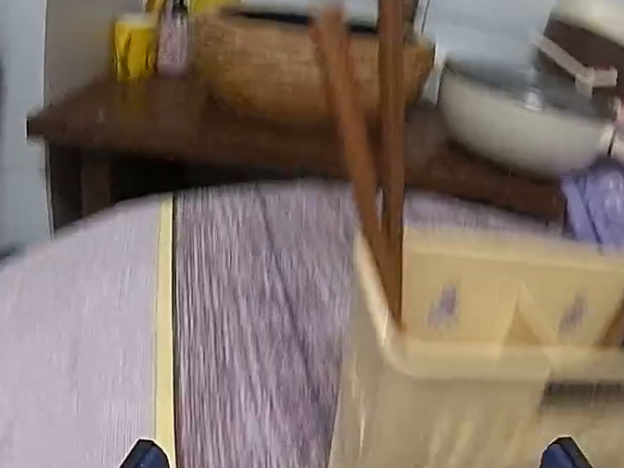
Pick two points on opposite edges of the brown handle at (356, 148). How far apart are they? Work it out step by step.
True size ≈ 9.9 cm
Edges: (323, 8), (394, 307)
Size in the image = √((394 − 323)² + (307 − 8)²) = 307 px
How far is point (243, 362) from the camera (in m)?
0.36
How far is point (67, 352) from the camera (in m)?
0.33
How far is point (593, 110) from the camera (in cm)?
75.5
